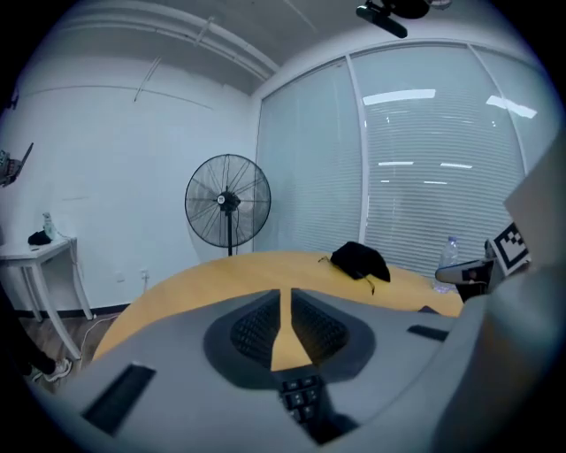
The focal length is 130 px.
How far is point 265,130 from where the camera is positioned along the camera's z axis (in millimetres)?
1002

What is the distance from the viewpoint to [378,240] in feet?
2.082

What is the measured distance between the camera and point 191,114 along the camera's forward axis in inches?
27.71

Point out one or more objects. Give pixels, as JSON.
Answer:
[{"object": "standing fan", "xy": [227, 201]}]

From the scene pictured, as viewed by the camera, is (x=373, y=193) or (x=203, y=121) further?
(x=203, y=121)

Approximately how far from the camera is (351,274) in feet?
1.390

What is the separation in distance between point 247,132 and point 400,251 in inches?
56.87

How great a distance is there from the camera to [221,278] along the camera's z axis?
15.40 inches

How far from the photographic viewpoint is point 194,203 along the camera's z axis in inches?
32.74

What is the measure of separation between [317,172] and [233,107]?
0.979 metres

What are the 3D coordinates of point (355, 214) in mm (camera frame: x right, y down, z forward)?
(417, -65, 696)

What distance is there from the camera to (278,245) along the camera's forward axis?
3.473ft

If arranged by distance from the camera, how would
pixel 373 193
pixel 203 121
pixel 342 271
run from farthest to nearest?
pixel 203 121
pixel 373 193
pixel 342 271

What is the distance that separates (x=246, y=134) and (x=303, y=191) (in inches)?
30.31

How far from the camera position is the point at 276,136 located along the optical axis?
37.50 inches

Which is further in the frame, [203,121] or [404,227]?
[203,121]

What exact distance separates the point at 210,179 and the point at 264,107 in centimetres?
82.9

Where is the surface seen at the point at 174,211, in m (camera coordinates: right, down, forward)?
(-0.737, -0.097, 0.772)
